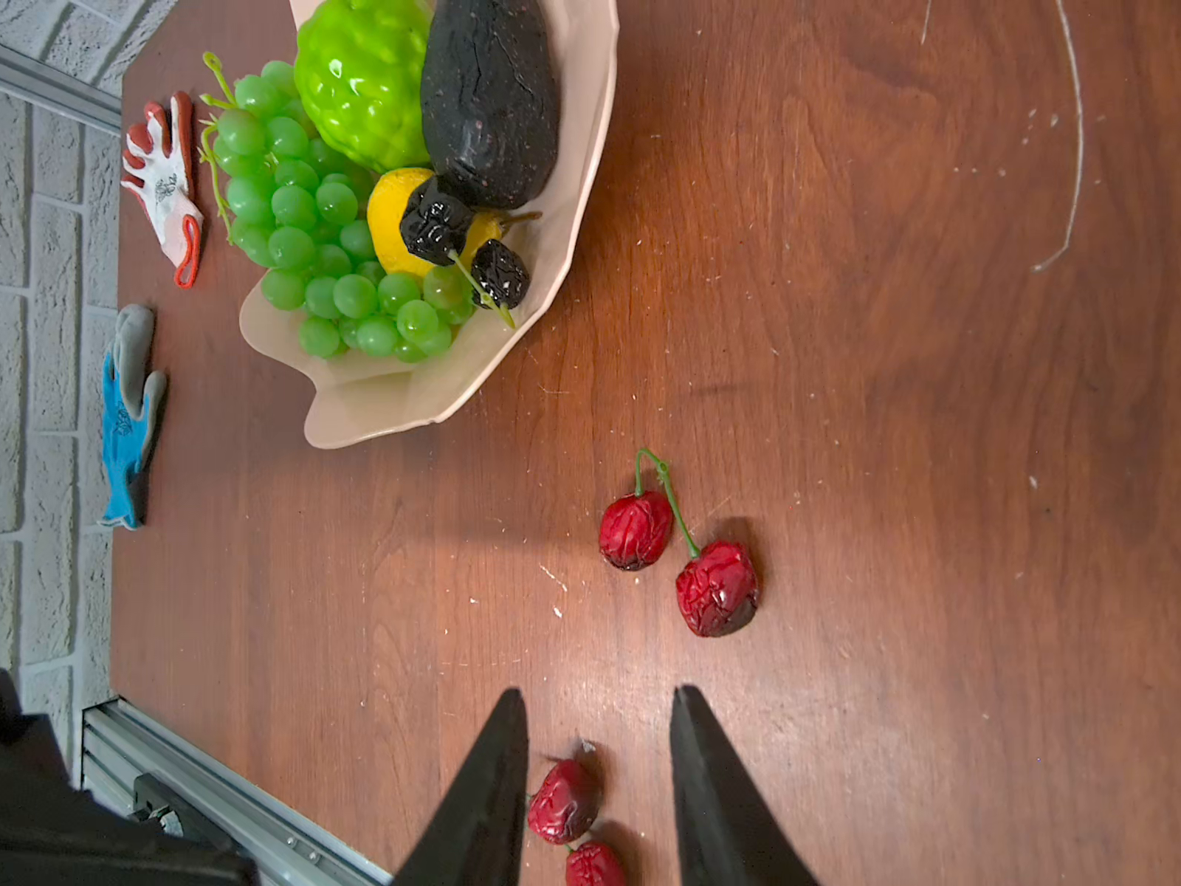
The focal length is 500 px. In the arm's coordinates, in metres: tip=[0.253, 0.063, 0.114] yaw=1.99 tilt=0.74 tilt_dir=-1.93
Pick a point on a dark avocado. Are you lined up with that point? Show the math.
Dark avocado: pixel (487, 75)
Where the gripper would land, going straight down: (742, 592)
Error right in the image ≈ -0.086 m
Error up in the image ≈ 0.182 m
Image right, in the arm's axes = (cos(yaw), sin(yaw)) = (cos(1.99), sin(1.99)) = (-0.407, 0.913)
Image up, in the arm's axes = (-sin(yaw), cos(yaw)) = (-0.913, -0.407)
Move = error right * image right + error up * image up = -0.086 * (-0.407, 0.913) + 0.182 * (-0.913, -0.407) = (-0.131, -0.153) m
Goal = tip + move = (0.253, 0.063) + (-0.131, -0.153) = (0.122, -0.090) m
Length of the move = sqrt((-0.131)^2 + (-0.153)^2) = 0.201 m
Lined up (within 0.02 m)? 0.201 >= 0.02, so no
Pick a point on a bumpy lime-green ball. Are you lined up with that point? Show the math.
Bumpy lime-green ball: pixel (364, 38)
Where the gripper would land, going straight down: (742, 592)
Error right in the image ≈ -0.142 m
Error up in the image ≈ 0.209 m
Image right, in the arm's axes = (cos(yaw), sin(yaw)) = (cos(1.99), sin(1.99)) = (-0.407, 0.913)
Image up, in the arm's axes = (-sin(yaw), cos(yaw)) = (-0.913, -0.407)
Move = error right * image right + error up * image up = -0.142 * (-0.407, 0.913) + 0.209 * (-0.913, -0.407) = (-0.133, -0.215) m
Goal = tip + move = (0.253, 0.063) + (-0.133, -0.215) = (0.120, -0.152) m
Length of the move = sqrt((-0.133)^2 + (-0.215)^2) = 0.253 m
Lined up (within 0.02 m)? 0.253 >= 0.02, so no
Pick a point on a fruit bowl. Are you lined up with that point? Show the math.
Fruit bowl: pixel (373, 398)
Where the gripper would land, going straight down: (742, 592)
Error right in the image ≈ -0.179 m
Error up in the image ≈ 0.071 m
Image right, in the arm's axes = (cos(yaw), sin(yaw)) = (cos(1.99), sin(1.99)) = (-0.407, 0.913)
Image up, in the arm's axes = (-sin(yaw), cos(yaw)) = (-0.913, -0.407)
Move = error right * image right + error up * image up = -0.179 * (-0.407, 0.913) + 0.071 * (-0.913, -0.407) = (0.008, -0.192) m
Goal = tip + move = (0.253, 0.063) + (0.008, -0.192) = (0.261, -0.129) m
Length of the move = sqrt(0.008^2 + (-0.192)^2) = 0.192 m
Lined up (within 0.02 m)? 0.192 >= 0.02, so no
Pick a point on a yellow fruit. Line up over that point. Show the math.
Yellow fruit: pixel (398, 182)
Where the gripper would land, going straight down: (742, 592)
Error right in the image ≈ -0.144 m
Error up in the image ≈ 0.159 m
Image right, in the arm's axes = (cos(yaw), sin(yaw)) = (cos(1.99), sin(1.99)) = (-0.407, 0.913)
Image up, in the arm's axes = (-sin(yaw), cos(yaw)) = (-0.913, -0.407)
Move = error right * image right + error up * image up = -0.144 * (-0.407, 0.913) + 0.159 * (-0.913, -0.407) = (-0.087, -0.196) m
Goal = tip + move = (0.253, 0.063) + (-0.087, -0.196) = (0.166, -0.133) m
Length of the move = sqrt((-0.087)^2 + (-0.196)^2) = 0.214 m
Lined up to begin with (within 0.02 m)? 0.214 >= 0.02, so no
